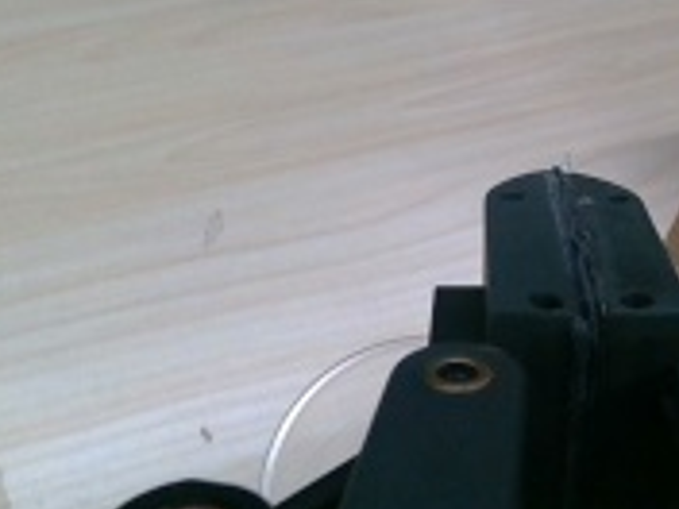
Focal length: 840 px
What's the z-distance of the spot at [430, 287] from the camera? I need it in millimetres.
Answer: 305 mm
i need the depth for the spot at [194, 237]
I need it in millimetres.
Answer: 319 mm
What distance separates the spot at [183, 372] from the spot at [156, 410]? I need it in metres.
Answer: 0.015 m
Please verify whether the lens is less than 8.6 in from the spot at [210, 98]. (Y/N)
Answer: N
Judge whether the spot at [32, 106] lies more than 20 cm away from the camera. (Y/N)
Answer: Y
